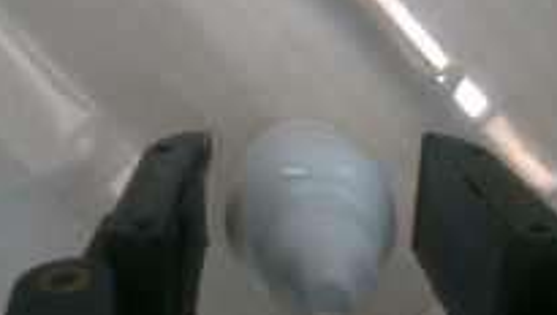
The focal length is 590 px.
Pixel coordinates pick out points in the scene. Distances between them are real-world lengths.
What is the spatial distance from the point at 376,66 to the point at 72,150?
8.3 cm

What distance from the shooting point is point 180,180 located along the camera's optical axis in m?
0.087

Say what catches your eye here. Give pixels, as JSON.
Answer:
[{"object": "small white bottle", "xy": [311, 218]}]

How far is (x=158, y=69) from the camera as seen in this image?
152 mm

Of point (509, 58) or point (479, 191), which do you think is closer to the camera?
point (479, 191)

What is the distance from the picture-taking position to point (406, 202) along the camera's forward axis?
0.159m

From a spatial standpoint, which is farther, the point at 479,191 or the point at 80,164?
the point at 80,164

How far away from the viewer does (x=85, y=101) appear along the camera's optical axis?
15.2 cm

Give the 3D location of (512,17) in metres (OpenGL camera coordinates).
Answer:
(0.060, 0.036, -0.152)

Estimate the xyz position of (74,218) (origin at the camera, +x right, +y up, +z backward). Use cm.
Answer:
(-5.5, -1.6, -15.8)

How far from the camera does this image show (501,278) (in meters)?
0.074

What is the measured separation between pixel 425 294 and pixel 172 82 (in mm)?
89

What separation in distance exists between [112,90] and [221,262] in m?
0.054

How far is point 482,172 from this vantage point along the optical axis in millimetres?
89

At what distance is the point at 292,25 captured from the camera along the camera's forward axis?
0.494 feet

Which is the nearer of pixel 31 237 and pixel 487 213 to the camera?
pixel 487 213

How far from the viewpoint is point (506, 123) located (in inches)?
6.16
